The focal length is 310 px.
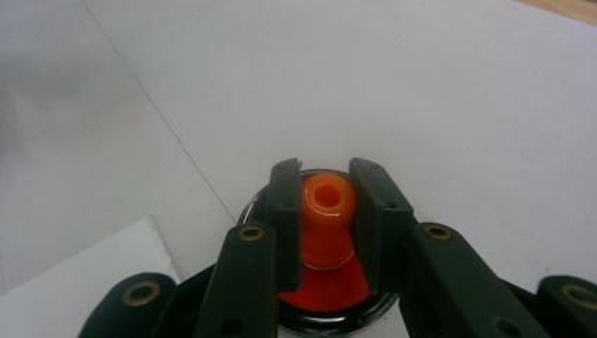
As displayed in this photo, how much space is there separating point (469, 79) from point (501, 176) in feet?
0.259

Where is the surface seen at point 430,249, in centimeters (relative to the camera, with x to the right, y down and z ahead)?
(2.8, 1.7, 6.4)

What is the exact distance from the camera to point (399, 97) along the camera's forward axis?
0.189 m

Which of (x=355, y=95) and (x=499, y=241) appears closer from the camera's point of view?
(x=499, y=241)

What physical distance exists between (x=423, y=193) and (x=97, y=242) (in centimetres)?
15.1

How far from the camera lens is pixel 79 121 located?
187 mm

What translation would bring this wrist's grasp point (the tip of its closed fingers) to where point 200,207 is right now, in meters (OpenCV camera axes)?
(-0.055, 0.012, 0.033)

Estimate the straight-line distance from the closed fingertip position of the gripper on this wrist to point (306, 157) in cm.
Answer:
5.2

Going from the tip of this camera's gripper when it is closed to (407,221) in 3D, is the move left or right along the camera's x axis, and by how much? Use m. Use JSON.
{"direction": "right", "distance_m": 0.018}

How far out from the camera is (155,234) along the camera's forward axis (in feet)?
0.452

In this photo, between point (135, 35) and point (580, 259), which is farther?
point (135, 35)

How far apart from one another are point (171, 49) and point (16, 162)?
12.4cm

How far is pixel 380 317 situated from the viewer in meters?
0.112

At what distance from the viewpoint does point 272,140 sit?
0.171 m

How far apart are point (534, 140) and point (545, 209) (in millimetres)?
45

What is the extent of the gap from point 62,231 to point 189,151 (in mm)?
69

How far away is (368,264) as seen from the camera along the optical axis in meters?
0.081

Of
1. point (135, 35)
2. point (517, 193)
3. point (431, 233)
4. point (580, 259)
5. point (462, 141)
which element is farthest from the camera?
point (135, 35)

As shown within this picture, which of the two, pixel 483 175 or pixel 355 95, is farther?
pixel 355 95

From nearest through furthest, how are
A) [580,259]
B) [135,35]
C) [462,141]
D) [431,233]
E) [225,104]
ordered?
[431,233] → [580,259] → [462,141] → [225,104] → [135,35]

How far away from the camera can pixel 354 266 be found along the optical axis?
9.6 cm

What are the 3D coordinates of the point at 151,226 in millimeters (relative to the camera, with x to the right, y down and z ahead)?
(-68, 27, 141)

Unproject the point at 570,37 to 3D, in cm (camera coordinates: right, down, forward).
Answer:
(20.0, -9.6, 22.3)

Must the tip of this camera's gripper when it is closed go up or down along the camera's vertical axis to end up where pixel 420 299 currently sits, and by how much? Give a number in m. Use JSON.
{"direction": "down", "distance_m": 0.022}

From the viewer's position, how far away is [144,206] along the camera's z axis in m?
0.147

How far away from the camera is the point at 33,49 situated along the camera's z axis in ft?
0.790

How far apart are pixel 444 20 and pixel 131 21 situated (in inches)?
10.38
